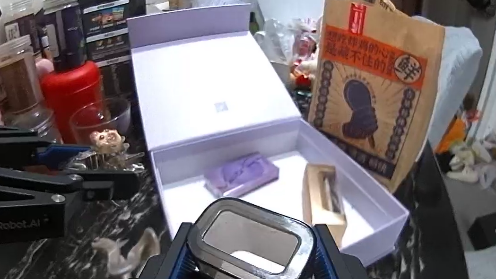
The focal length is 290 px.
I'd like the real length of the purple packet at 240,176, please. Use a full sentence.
The longest measurement of the purple packet at 240,176 is around 3.7in.
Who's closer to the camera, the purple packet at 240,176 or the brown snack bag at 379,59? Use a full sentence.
Of the purple packet at 240,176 and the brown snack bag at 379,59, nearest the camera position is the brown snack bag.
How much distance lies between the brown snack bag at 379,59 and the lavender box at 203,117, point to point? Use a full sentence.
The estimated distance from the lavender box at 203,117 to the brown snack bag at 379,59 is 9.5in.
